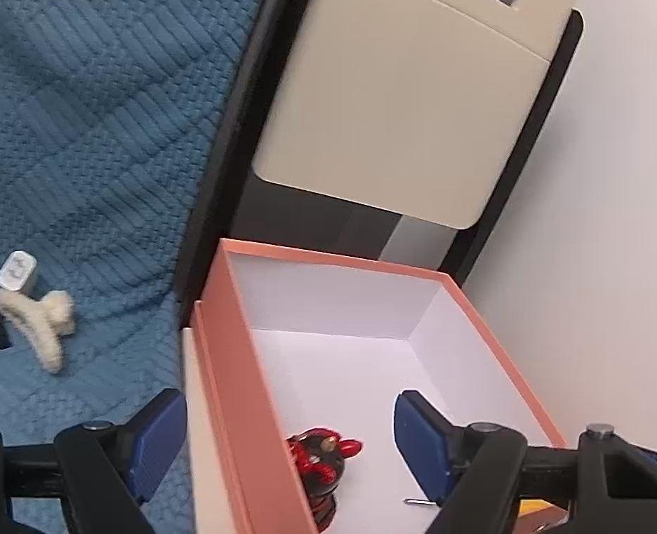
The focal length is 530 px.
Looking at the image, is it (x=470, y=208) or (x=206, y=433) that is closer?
(x=206, y=433)

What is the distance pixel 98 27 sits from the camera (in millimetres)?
405

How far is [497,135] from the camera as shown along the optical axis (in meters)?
0.587

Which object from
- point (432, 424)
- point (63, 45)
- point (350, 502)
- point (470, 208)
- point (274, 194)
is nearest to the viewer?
point (432, 424)

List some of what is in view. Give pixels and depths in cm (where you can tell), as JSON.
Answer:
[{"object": "white plug", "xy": [17, 271], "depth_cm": 46.7}, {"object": "thin metal pin", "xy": [417, 502]}, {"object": "open pink box", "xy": [247, 391], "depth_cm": 41.7}, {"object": "blue blanket", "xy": [47, 118], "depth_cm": 44.0}]

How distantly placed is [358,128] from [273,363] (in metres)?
0.274

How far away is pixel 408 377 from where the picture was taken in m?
0.666

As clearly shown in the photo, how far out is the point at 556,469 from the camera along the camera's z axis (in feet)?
0.297

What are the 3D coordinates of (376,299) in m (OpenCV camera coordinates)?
(0.059, 0.041, 0.657)

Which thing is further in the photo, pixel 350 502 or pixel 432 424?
pixel 350 502

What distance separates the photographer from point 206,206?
0.544m

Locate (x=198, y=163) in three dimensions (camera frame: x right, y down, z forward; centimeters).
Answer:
(-12.6, -10.2, 50.1)

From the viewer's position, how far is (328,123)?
51.9cm

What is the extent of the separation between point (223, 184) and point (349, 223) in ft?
2.167

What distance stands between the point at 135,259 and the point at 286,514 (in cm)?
32.6

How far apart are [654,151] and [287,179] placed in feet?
1.526

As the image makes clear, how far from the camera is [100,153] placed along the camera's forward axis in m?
0.473

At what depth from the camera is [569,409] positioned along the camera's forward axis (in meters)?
0.639
